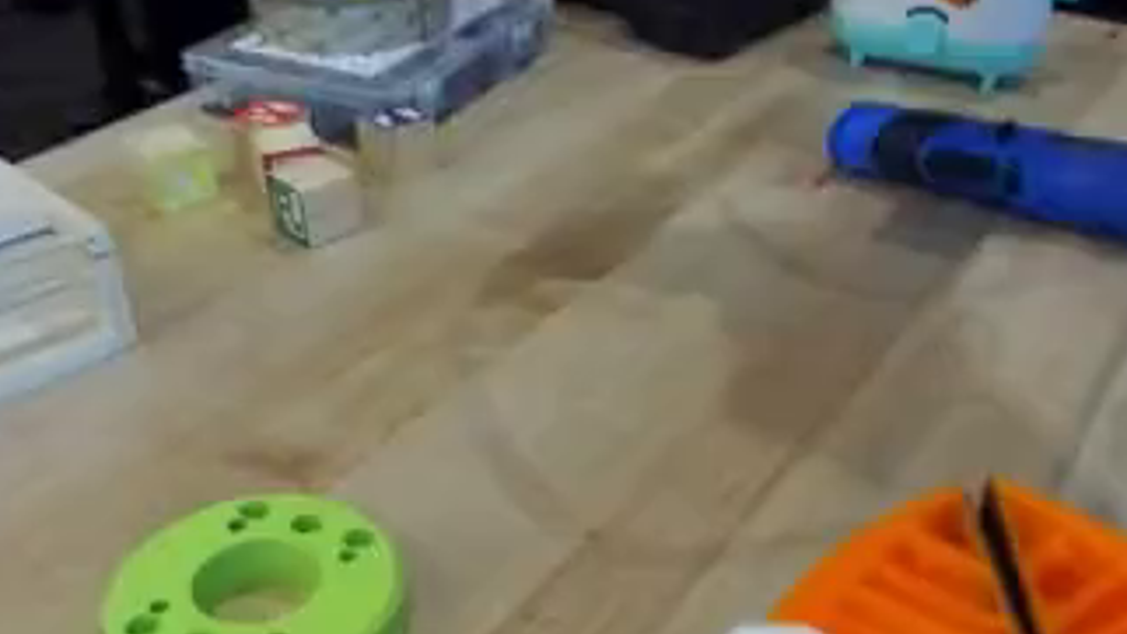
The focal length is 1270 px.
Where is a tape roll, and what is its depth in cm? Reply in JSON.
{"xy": [344, 1], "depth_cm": 69.0}
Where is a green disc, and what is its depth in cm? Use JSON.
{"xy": [257, 597], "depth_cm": 40.6}
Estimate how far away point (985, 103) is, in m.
0.774
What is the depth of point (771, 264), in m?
0.602
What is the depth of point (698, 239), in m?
0.619
